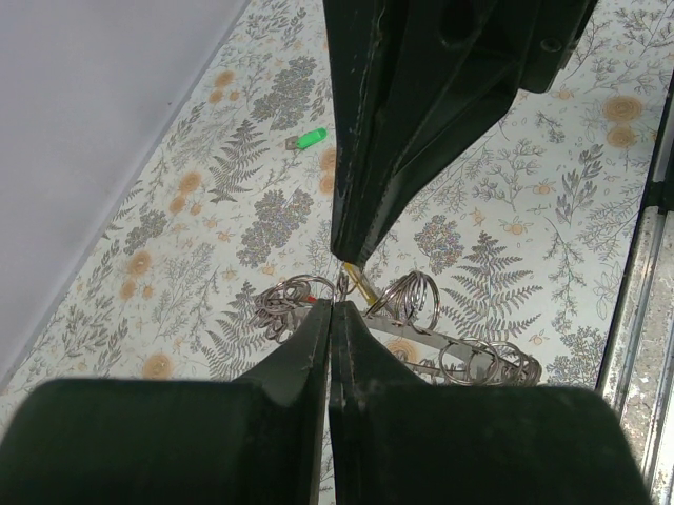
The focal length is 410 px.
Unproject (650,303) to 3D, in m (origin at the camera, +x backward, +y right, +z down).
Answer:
(-0.387, 0.297, 0.044)

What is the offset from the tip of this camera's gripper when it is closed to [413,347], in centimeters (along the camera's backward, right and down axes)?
(-29.0, 8.3, 7.8)

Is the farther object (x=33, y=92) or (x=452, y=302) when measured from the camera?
(x=33, y=92)

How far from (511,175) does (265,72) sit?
17.73 inches

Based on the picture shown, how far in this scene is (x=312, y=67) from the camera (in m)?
0.664

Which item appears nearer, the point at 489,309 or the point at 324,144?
the point at 489,309

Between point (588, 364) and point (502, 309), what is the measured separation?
3.57 inches

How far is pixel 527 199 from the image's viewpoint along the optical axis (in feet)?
1.529

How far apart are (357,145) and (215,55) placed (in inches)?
30.66

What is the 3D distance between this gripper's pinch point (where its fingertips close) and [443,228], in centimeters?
36.0

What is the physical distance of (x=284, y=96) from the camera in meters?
0.656

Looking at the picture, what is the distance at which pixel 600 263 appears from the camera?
41.4 centimetres

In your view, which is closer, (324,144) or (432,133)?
(432,133)

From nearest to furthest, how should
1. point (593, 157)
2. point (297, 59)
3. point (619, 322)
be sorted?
point (619, 322) < point (593, 157) < point (297, 59)

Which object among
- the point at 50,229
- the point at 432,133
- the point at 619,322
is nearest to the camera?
the point at 432,133

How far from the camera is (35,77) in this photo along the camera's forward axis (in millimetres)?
551

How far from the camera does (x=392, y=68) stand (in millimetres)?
100

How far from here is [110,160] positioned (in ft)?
2.208

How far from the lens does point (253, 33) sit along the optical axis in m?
0.753

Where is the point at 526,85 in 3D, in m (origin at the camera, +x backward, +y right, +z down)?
(-0.136, 0.063, -0.058)

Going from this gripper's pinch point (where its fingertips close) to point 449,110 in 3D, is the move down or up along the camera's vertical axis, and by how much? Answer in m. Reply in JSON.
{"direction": "up", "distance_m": 0.061}

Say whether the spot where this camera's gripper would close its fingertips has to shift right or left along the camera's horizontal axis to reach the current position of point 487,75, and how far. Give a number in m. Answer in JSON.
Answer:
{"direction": "right", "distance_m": 0.046}

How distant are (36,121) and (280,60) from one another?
1.243 feet

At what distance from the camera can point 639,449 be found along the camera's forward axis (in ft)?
1.137

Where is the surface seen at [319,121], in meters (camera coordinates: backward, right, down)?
(-0.612, -0.030, -0.205)

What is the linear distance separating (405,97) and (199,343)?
48.9cm

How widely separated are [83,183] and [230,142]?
0.793ft
